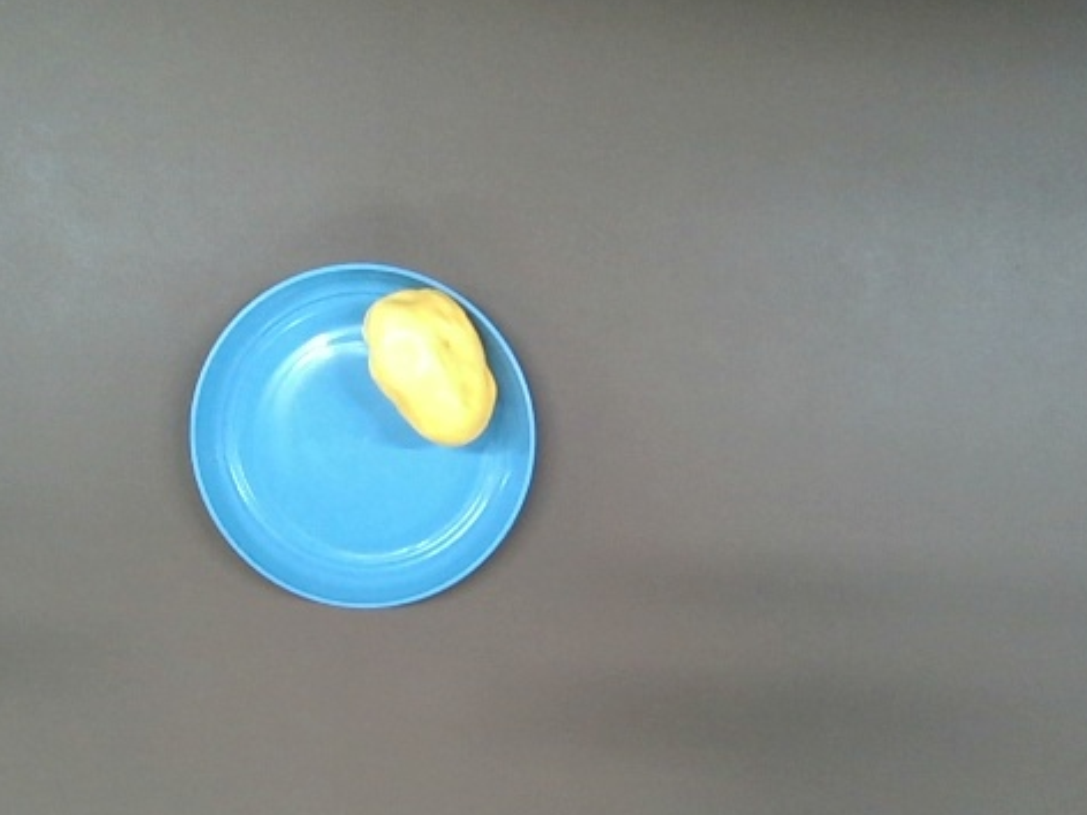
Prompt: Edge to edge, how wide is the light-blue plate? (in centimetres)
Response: 19.9

